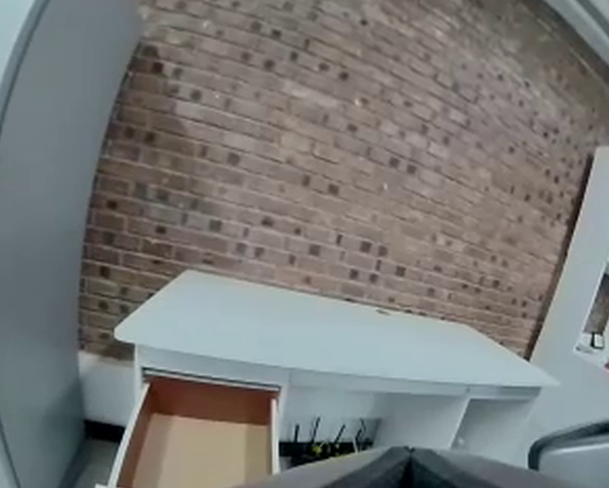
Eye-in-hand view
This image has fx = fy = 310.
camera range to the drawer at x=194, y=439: 647mm
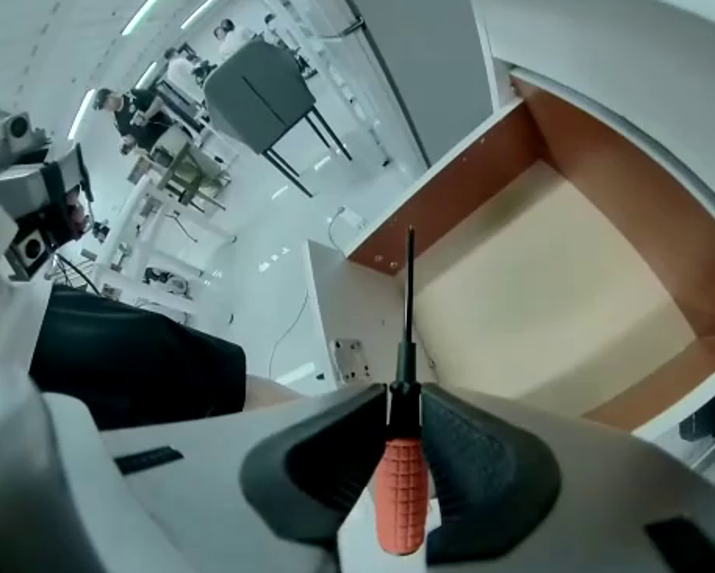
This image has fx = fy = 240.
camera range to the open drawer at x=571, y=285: 184mm
